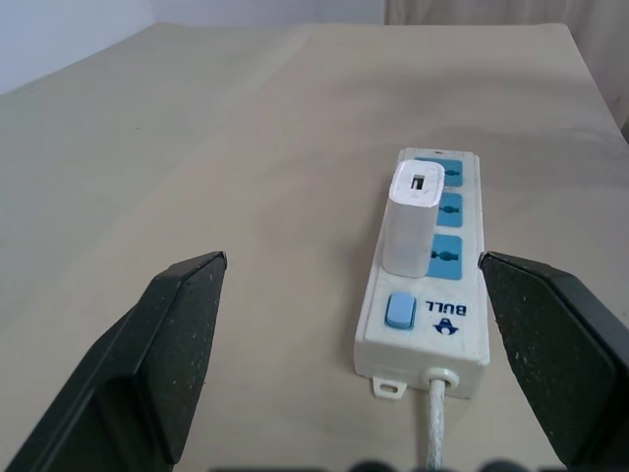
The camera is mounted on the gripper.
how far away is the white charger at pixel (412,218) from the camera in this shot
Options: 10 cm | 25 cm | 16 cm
16 cm
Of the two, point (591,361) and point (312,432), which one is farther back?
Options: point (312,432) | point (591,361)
point (312,432)
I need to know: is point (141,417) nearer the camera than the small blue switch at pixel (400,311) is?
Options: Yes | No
Yes
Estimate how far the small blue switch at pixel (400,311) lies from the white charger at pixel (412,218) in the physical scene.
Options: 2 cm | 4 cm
4 cm
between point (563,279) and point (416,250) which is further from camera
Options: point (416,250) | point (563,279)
point (416,250)
